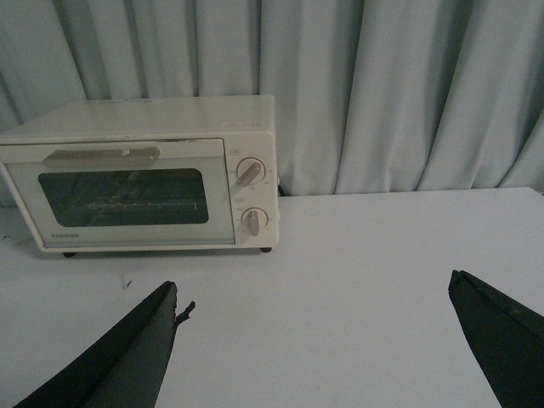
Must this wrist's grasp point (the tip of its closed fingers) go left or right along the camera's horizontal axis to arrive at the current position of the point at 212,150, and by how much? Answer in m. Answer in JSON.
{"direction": "left", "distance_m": 0.078}

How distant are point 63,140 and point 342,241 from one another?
1.371 ft

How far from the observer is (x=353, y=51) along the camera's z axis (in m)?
0.494

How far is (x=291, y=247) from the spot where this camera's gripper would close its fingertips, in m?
0.444

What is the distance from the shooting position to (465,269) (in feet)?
1.601

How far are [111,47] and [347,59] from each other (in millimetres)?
342

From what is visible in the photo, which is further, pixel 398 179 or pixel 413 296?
pixel 398 179

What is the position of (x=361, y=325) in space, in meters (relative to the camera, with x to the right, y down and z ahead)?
(0.108, 0.143, 0.409)

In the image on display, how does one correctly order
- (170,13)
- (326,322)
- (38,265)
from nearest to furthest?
1. (326,322)
2. (170,13)
3. (38,265)

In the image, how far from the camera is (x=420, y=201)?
660 mm

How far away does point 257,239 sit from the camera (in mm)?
448

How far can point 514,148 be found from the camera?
572mm

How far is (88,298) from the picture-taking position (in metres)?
0.451

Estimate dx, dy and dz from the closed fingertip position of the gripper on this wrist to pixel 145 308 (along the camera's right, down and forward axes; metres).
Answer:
(-0.040, 0.003, -0.016)

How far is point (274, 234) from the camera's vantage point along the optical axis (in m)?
0.446

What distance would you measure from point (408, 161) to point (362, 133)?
0.343ft

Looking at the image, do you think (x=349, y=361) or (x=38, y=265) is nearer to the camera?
(x=349, y=361)

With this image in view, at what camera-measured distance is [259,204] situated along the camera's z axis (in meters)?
0.426

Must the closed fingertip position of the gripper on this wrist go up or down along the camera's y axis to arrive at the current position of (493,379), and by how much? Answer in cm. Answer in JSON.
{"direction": "down", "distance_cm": 2.0}

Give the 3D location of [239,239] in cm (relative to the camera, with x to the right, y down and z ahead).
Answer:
(-4.5, 4.2, 45.7)

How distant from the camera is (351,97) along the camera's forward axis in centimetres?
52.6

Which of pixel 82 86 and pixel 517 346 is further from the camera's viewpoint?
pixel 82 86

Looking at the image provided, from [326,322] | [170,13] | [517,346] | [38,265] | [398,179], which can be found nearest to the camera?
[517,346]

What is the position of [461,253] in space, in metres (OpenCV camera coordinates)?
(0.295, 0.071, 0.525)

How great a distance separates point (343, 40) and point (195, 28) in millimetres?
211

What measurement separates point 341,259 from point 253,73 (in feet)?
1.025

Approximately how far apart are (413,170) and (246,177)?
0.341m
